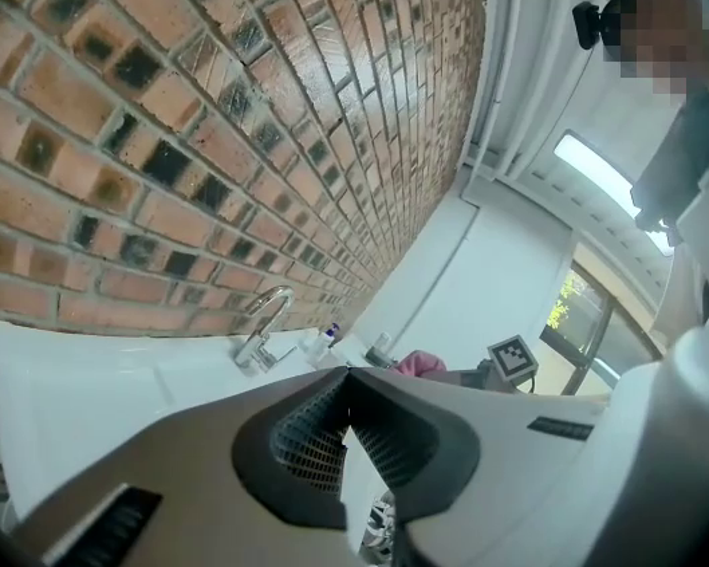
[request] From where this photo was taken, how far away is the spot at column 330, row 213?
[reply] Its depth is about 20 in.
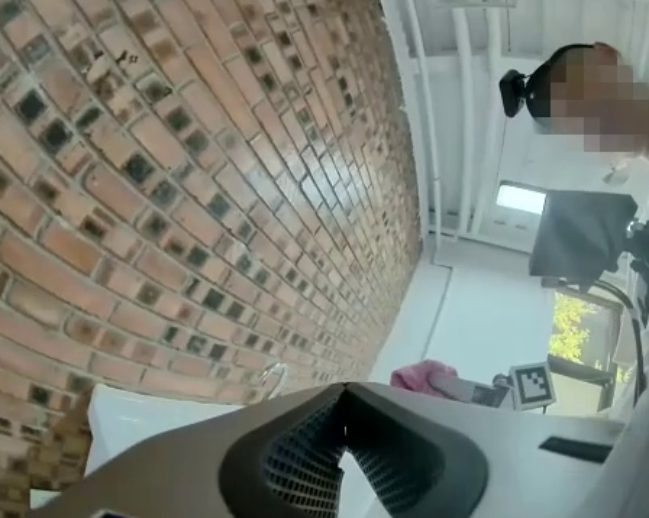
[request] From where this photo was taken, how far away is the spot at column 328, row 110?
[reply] Its depth is about 26 in.
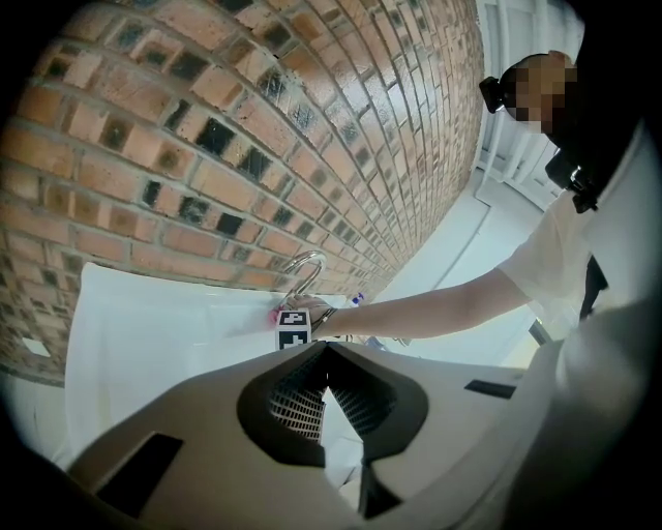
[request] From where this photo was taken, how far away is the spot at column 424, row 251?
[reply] Its depth is about 57 in.
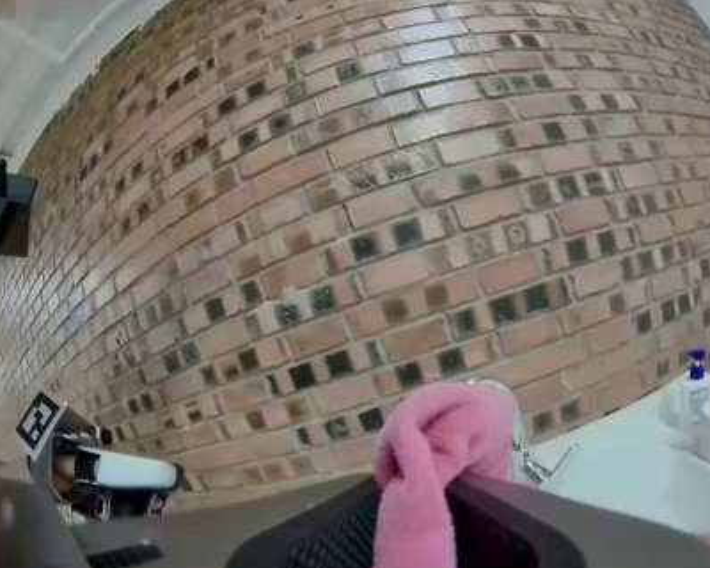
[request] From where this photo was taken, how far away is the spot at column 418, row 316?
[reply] Its depth is about 18 in.
